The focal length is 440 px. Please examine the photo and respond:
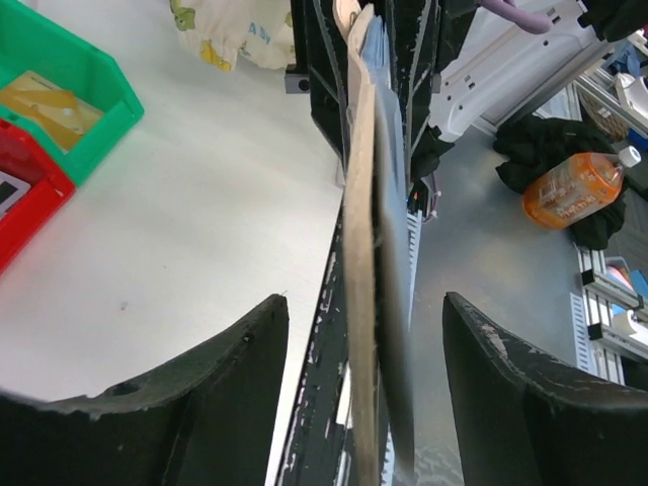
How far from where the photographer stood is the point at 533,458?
6.2 cm

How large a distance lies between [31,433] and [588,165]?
807 mm

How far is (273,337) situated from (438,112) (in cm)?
45.2

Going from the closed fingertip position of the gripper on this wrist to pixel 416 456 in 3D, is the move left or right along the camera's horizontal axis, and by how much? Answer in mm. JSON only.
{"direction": "right", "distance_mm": 94}

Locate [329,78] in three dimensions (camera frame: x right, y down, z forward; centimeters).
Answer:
(0.3, -7.6, 20.4)

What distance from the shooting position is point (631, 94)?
47.62 inches

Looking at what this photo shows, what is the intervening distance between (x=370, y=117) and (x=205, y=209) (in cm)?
44.5

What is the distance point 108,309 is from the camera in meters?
0.431

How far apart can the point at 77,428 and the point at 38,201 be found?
430mm

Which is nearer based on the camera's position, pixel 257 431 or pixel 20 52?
pixel 257 431

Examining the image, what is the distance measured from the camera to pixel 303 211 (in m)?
0.575

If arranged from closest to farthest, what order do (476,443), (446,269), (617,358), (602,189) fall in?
(476,443)
(446,269)
(602,189)
(617,358)

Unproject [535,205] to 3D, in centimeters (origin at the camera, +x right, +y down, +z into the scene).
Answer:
(38.8, -7.0, 76.9)

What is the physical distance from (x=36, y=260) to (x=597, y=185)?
2.511 feet

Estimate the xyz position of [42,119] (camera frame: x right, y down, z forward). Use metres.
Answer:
(-0.285, -0.125, 0.475)

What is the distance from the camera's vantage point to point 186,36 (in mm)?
450

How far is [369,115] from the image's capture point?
96 mm

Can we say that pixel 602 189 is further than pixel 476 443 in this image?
Yes

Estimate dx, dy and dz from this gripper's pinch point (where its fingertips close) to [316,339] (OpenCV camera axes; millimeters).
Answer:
(-21, 92, 359)

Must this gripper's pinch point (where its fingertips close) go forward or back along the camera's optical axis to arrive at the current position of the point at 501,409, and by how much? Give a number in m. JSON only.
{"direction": "back", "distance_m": 0.072}

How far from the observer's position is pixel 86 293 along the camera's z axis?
1.409 ft

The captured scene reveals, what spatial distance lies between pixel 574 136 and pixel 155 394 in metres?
0.950

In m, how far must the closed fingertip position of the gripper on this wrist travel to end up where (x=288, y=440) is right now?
0.353

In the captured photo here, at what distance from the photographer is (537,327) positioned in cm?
67.5

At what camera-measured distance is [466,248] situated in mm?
681

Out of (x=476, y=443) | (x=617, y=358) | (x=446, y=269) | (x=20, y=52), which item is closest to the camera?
(x=476, y=443)

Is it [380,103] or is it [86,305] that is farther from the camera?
[86,305]
